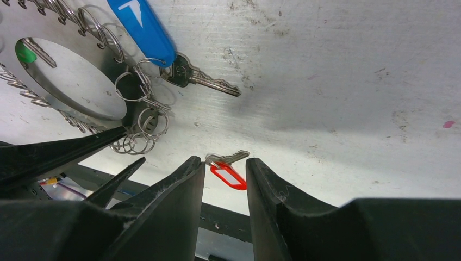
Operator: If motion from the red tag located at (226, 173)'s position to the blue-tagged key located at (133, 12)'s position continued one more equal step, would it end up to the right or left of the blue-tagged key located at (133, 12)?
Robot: Left.
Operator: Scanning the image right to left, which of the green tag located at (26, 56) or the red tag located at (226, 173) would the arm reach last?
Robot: The green tag.
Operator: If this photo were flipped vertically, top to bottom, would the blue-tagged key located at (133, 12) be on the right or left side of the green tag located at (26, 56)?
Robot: Right.
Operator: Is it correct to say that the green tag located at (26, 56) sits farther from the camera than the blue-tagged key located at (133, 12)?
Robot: Yes.
